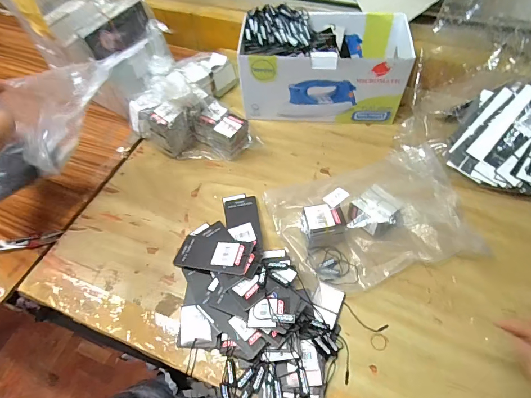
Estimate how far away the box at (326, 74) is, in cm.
59.4
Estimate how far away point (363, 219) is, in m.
0.447
